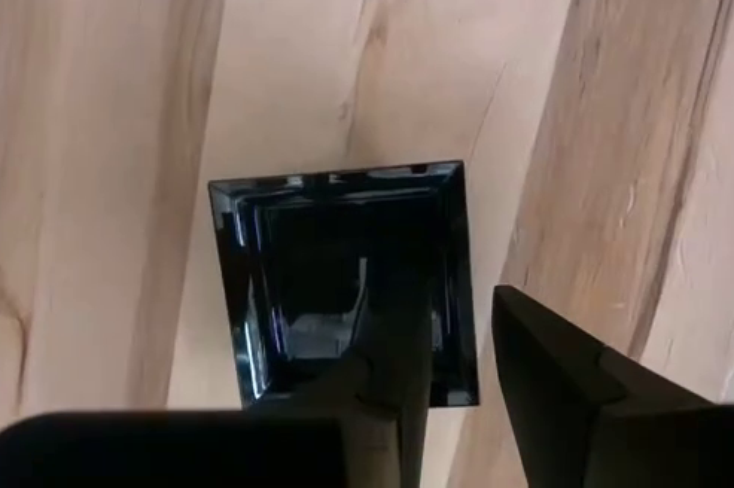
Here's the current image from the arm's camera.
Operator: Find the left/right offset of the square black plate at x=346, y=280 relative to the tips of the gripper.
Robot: Left by 29 millimetres.
